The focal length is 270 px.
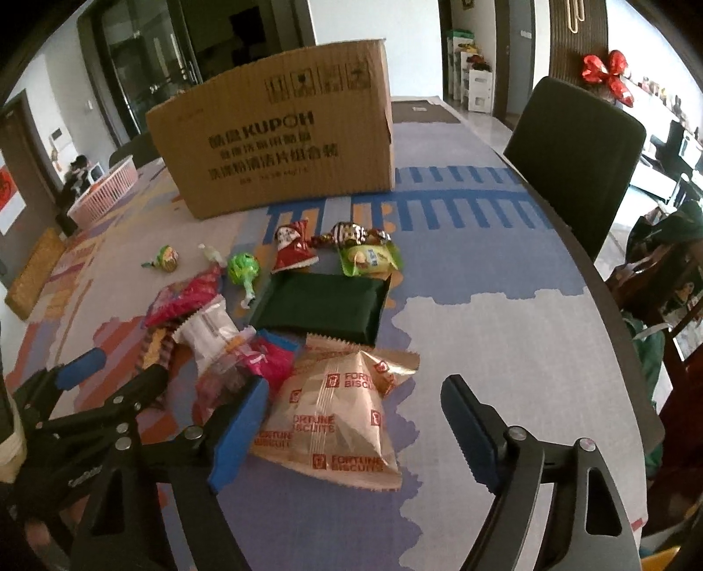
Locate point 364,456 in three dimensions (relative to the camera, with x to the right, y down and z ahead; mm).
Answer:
(3, 54, 85)

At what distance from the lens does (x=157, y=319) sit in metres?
0.168

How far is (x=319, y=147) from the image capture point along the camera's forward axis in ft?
0.677

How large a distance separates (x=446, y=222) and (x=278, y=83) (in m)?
0.182

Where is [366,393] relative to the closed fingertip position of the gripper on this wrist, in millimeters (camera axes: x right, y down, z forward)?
(3, 0, -26)

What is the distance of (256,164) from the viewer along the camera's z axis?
0.717ft

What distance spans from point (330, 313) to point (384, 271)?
47mm

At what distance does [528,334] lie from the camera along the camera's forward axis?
0.148 meters

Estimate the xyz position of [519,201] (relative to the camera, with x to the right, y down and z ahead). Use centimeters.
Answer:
(16.7, -10.2, 22.6)

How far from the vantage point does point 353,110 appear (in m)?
0.175

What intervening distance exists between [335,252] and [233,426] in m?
0.156

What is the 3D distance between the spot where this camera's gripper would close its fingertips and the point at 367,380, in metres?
0.021

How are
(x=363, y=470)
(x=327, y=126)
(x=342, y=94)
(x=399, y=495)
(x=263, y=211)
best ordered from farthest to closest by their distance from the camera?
(x=263, y=211) > (x=327, y=126) > (x=342, y=94) > (x=399, y=495) > (x=363, y=470)

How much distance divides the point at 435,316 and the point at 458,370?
0.127 feet

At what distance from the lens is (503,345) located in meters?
0.147

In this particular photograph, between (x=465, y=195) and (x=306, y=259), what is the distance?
16.9cm

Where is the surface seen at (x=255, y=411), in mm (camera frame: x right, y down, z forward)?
(-37, 41, 90)

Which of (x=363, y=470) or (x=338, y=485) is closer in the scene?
(x=363, y=470)

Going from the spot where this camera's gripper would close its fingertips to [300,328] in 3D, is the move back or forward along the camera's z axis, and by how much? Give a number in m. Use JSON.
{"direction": "forward", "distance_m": 0.031}

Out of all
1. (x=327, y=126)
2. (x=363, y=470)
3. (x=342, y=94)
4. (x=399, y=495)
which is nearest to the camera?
(x=363, y=470)

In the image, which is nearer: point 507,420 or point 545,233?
point 507,420

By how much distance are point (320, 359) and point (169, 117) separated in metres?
0.255

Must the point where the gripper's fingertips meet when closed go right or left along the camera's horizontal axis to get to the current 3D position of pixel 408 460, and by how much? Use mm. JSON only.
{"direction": "right", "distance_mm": 26}

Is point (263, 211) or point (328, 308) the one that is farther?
point (263, 211)

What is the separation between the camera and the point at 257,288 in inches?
7.75

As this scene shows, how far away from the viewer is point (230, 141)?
19.5 centimetres

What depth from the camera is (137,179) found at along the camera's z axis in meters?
0.522
